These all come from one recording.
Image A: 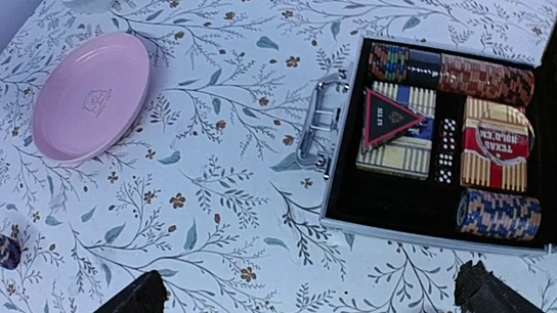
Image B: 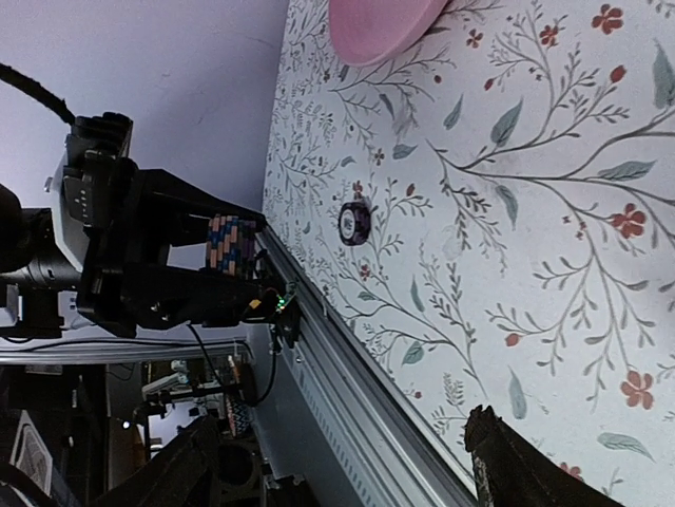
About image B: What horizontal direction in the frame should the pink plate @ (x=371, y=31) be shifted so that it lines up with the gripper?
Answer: left
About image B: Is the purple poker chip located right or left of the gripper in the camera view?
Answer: right
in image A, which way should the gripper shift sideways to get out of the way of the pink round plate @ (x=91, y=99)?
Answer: right
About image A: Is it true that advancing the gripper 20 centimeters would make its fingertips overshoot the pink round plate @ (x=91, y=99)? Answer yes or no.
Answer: no
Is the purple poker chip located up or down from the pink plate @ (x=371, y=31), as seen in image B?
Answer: down
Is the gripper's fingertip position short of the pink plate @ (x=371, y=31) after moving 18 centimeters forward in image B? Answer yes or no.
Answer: yes
